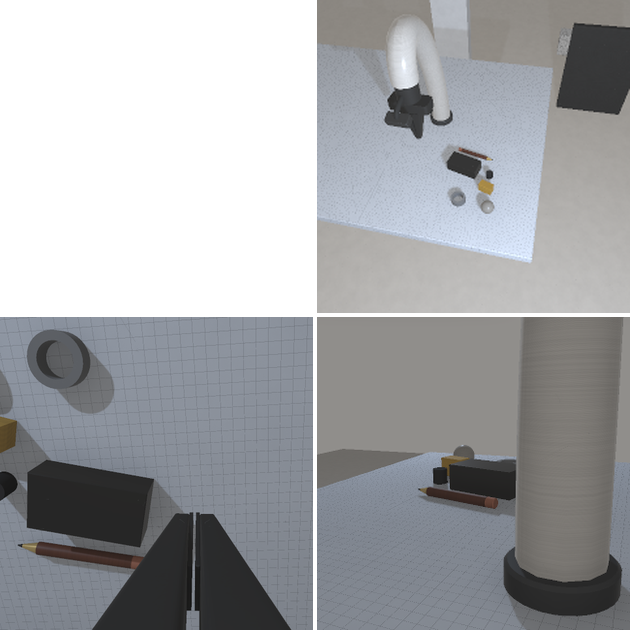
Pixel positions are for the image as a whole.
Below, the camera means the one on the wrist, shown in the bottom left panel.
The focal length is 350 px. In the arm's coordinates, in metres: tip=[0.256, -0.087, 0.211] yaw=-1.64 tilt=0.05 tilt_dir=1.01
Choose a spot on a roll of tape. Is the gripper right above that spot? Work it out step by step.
Roll of tape: at (42, 366)
Where the gripper would land: (204, 425)
Offset right in the picture ~ -0.143 m
Offset up in the picture ~ 0.050 m
Picture right, in the arm's axes = (cos(yaw), sin(yaw)) = (cos(-1.64), sin(-1.64)) = (-0.069, -0.998)
Picture up, in the arm's axes = (-sin(yaw), cos(yaw)) = (0.998, -0.069)
Move = offset right * picture right + offset up * picture up = -0.143 * (-0.069, -0.998) + 0.050 * (0.998, -0.069) = (0.060, 0.139) m
New position = tip + move = (0.256, -0.087) + (0.060, 0.139) = (0.316, 0.052) m
Distance to move = sqrt(0.060**2 + 0.139**2) = 0.151 m
Lined up (within 0.02 m)? 0.151 >= 0.02, so no
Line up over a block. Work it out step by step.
Block: at (88, 503)
Where the gripper would land: (204, 425)
Offset right in the picture ~ -0.102 m
Offset up in the picture ~ -0.066 m
Picture right, in the arm's axes = (cos(yaw), sin(yaw)) = (cos(-1.64), sin(-1.64)) = (-0.069, -0.998)
Picture up, in the arm's axes = (-sin(yaw), cos(yaw)) = (0.998, -0.069)
Move = offset right * picture right + offset up * picture up = -0.102 * (-0.069, -0.998) + (-0.066) * (0.998, -0.069) = (-0.059, 0.106) m
New position = tip + move = (0.256, -0.087) + (-0.059, 0.106) = (0.197, 0.019) m
Distance to move = sqrt((-0.059)**2 + 0.106**2) = 0.121 m
Already lined up (within 0.02 m)? 0.121 >= 0.02, so no
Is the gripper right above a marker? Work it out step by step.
Marker: at (83, 554)
Where the gripper would land: (204, 425)
Offset right in the picture ~ -0.123 m
Offset up in the picture ~ -0.138 m
Picture right, in the arm's axes = (cos(yaw), sin(yaw)) = (cos(-1.64), sin(-1.64)) = (-0.069, -0.998)
Picture up, in the arm's axes = (-sin(yaw), cos(yaw)) = (0.998, -0.069)
Move = offset right * picture right + offset up * picture up = -0.123 * (-0.069, -0.998) + (-0.138) * (0.998, -0.069) = (-0.129, 0.132) m
New position = tip + move = (0.256, -0.087) + (-0.129, 0.132) = (0.127, 0.045) m
Distance to move = sqrt((-0.129)**2 + 0.132**2) = 0.185 m
Lined up (within 0.02 m)? 0.185 >= 0.02, so no
